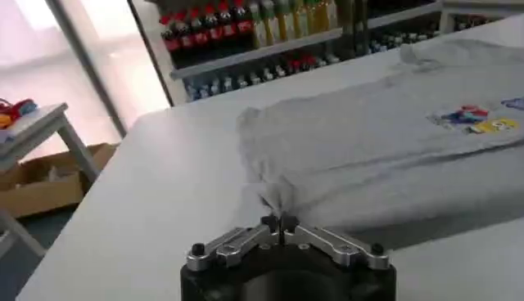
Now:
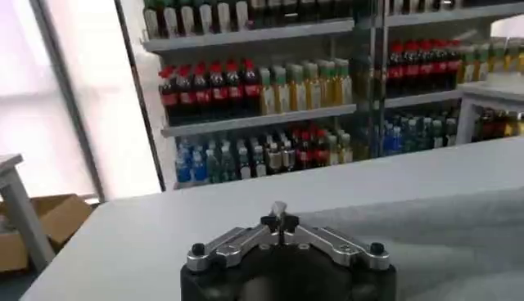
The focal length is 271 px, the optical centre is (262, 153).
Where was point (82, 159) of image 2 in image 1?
[106, 112]
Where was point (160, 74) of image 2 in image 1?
[160, 21]
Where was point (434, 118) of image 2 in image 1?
[421, 33]
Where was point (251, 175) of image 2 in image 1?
hidden
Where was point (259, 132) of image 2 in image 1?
[257, 66]
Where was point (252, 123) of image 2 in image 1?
[248, 58]
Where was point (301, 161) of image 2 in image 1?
hidden
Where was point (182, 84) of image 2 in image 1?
[182, 29]
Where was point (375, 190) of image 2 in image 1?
[321, 84]
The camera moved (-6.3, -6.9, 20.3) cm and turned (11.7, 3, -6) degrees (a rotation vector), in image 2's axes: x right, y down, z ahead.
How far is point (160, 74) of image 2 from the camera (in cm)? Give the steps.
In image 1: (160, 21)
Lens distortion: small
Corrected for the turn = (160, 21) rotated by (-11.7, -3, 6) degrees = (163, 72)
Disparity in x = 163 − 160 = 3 px, too small to triangulate
Depth ≈ 113.7 cm
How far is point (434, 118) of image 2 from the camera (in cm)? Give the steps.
In image 1: (421, 33)
Lens distortion: small
Corrected for the turn = (421, 33) rotated by (-11.7, -3, 6) degrees = (402, 111)
Disparity in x = 402 − 434 = -32 px
Pixels from centre = 402 − 262 = 140 px
Depth = (focal length × move right − pixels from centre × move ahead) / disparity = (271 × (-6.3) − 140 × 20.3) / (-32) = (-1707.3 − 2842) / (-32) = -4549.3 / (-32) = 142.2 cm
